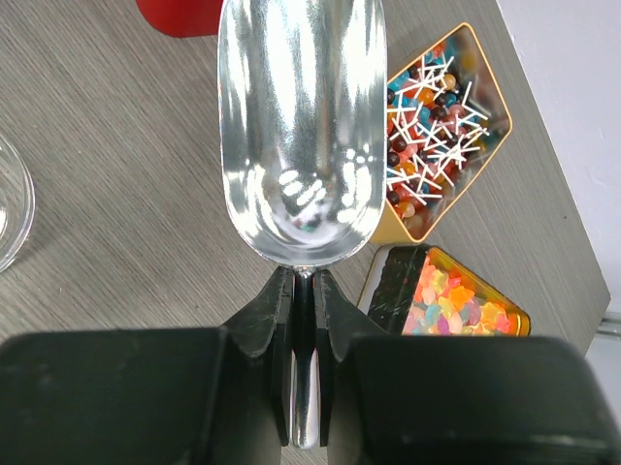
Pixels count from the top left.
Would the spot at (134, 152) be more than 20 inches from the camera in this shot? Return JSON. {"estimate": false}
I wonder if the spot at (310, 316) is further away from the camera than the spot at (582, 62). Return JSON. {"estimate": false}
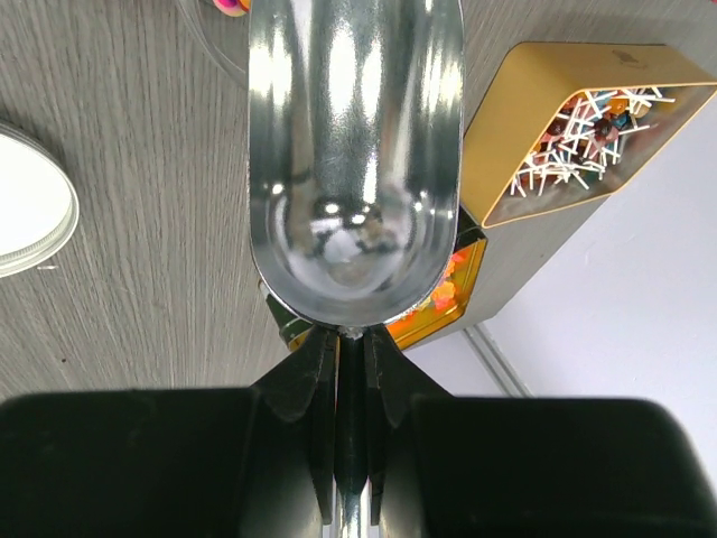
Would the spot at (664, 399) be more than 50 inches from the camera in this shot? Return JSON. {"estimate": false}
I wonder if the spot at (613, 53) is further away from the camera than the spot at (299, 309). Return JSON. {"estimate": true}
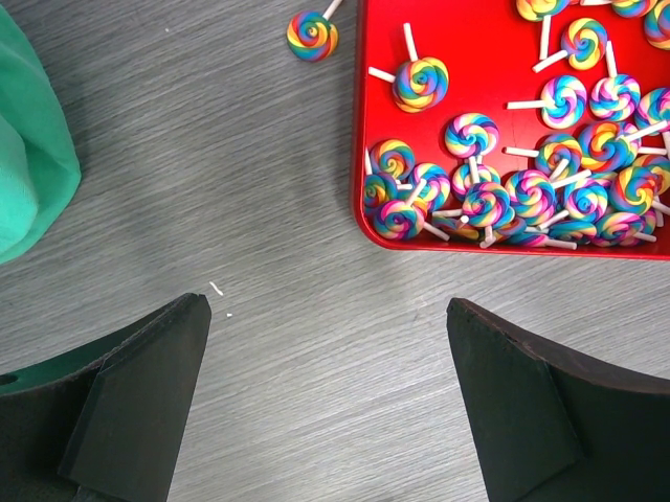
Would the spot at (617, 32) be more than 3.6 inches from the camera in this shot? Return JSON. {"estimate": true}
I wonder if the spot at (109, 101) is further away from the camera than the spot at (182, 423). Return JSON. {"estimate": true}
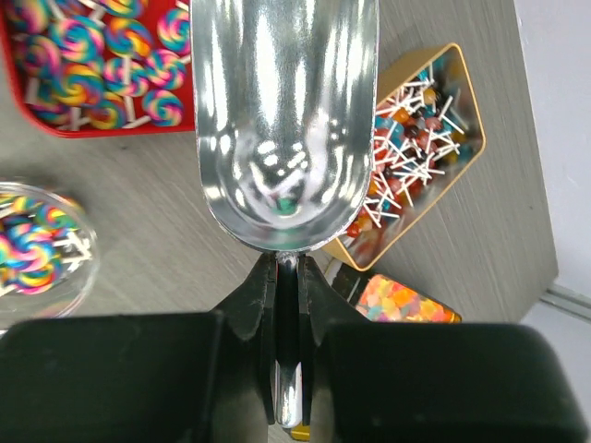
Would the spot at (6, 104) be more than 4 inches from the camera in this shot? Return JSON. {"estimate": true}
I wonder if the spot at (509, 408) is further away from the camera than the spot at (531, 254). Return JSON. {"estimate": false}
